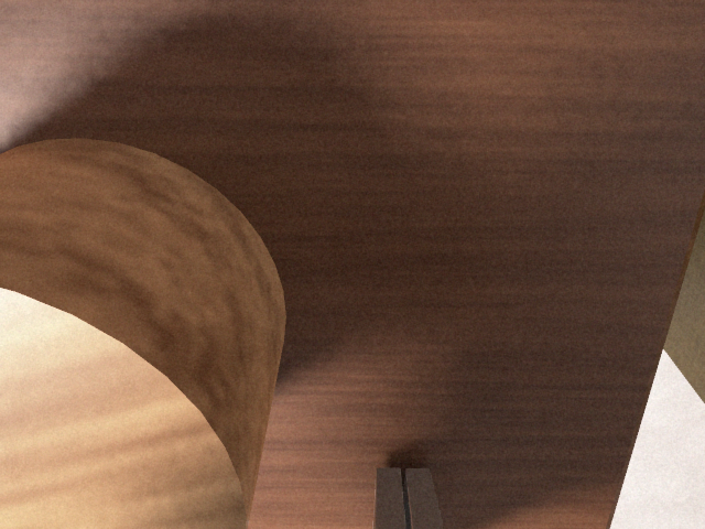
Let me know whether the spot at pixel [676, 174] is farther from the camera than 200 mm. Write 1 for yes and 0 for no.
0
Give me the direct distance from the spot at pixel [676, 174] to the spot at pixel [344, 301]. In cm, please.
Roughly 4.7 cm in a straight line.
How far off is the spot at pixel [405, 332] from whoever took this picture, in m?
It's roughly 0.089 m from the lens.
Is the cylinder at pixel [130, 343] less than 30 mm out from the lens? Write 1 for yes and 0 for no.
0
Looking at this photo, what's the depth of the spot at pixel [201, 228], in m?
0.069 m or so.
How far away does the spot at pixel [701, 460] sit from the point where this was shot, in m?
Roughly 0.976 m from the viewpoint.
